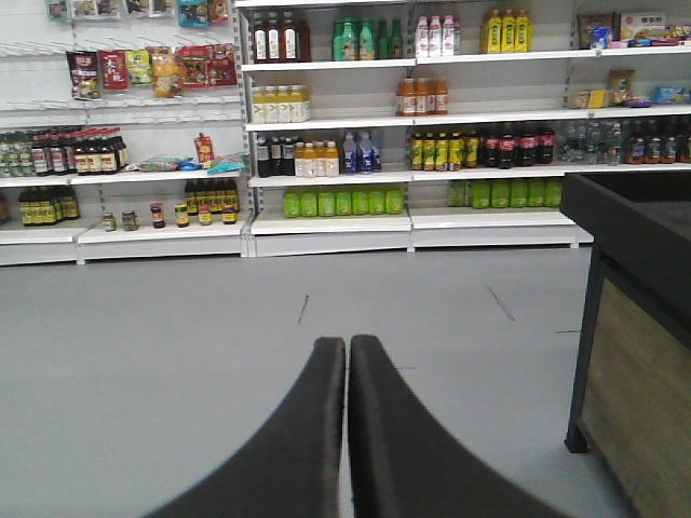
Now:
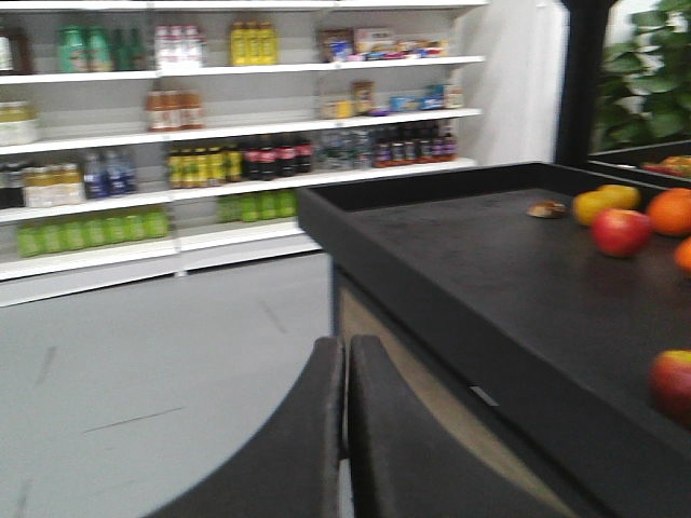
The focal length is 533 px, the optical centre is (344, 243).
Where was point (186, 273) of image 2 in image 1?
[414, 250]
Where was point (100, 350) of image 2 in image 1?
[344, 305]
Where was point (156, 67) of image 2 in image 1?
[413, 55]
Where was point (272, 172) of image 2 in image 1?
[509, 160]
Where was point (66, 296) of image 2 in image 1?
[316, 255]
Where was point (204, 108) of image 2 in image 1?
[451, 95]
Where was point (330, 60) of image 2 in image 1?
[590, 47]
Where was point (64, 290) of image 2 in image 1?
[315, 250]
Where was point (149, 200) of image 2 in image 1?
[391, 178]
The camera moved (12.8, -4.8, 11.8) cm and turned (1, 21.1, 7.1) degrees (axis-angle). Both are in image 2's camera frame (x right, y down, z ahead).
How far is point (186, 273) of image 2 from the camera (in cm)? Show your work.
Same point in image 1: (414, 250)
Lens distortion: small
Corrected for the turn = (414, 250) rotated by (-1, -21.1, -7.1) degrees = (216, 263)
Disparity in x = 216 - 186 = 30 px
Pixels from centre = 216 - 344 = -128 px
Depth = (focal length × move right - pixels from centre × move ahead) / disparity = (533 × 12.8 - (-128) × 11.8) / 30 = (6822.4 - (-1510.4)) / 30 = 8332.8 / 30 = 277.8 cm
